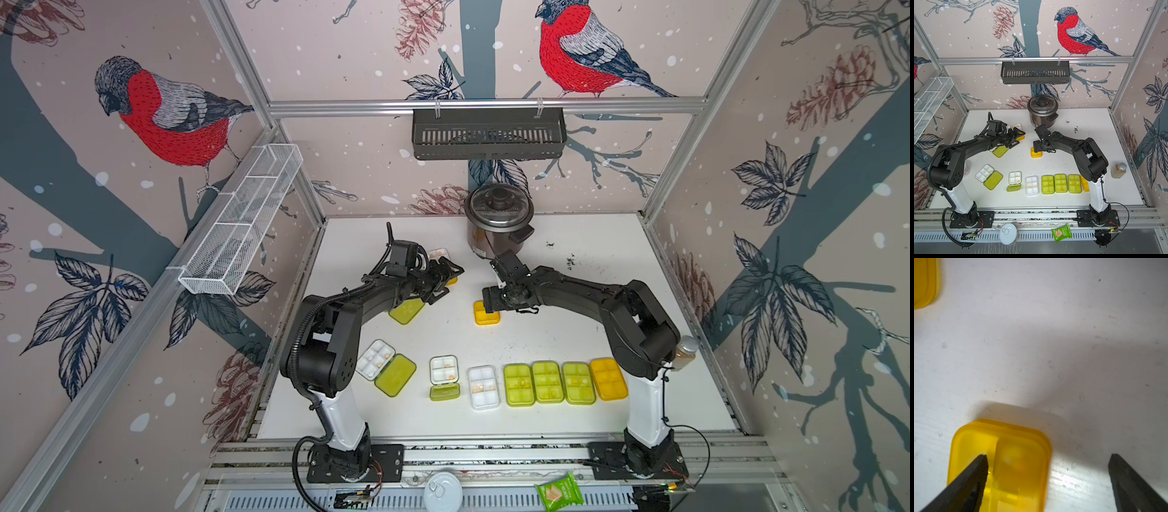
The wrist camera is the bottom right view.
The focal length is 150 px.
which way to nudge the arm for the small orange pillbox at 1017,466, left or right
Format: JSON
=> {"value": "left"}
